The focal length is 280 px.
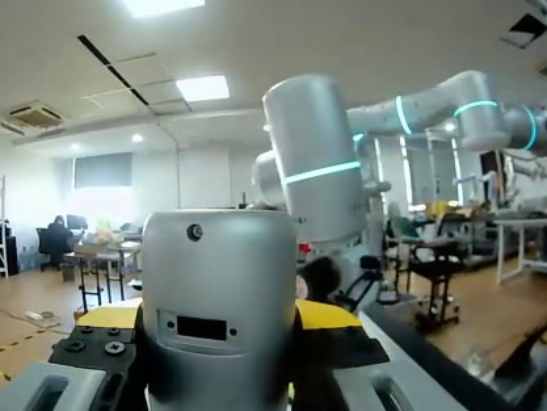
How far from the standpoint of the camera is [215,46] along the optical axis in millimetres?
2327

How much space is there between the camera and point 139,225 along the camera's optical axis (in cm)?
462.3

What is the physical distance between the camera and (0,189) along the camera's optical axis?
9.966 feet

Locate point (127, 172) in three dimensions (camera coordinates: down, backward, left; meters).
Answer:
(-0.589, -4.636, 2.691)

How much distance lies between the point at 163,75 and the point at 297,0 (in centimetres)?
175.5

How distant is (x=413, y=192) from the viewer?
4.560 metres

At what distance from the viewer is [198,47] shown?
2301 millimetres

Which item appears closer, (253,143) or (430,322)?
(430,322)

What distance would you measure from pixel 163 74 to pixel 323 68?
185.9 cm

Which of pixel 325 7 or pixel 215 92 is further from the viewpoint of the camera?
pixel 215 92

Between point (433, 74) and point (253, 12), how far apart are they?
2.598 m

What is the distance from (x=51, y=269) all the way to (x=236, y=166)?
4.230 meters

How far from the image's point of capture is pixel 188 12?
176.6 centimetres

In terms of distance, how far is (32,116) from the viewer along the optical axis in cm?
278.6

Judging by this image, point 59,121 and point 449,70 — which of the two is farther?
point 59,121

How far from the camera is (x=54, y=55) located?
1761mm

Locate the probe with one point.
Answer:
(218,343)

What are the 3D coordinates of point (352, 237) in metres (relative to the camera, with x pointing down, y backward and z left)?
(0.036, -0.302, -0.089)
